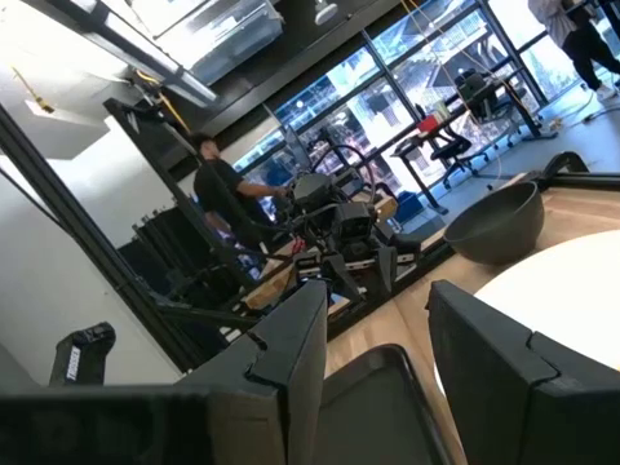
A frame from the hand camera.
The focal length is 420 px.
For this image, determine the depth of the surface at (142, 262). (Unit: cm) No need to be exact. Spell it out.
Two hundred fifty-five centimetres.
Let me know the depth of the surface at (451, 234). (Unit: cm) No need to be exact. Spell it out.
Sixty-five centimetres.
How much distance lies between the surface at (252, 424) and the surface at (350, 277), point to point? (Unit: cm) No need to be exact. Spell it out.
Fifty-four centimetres.
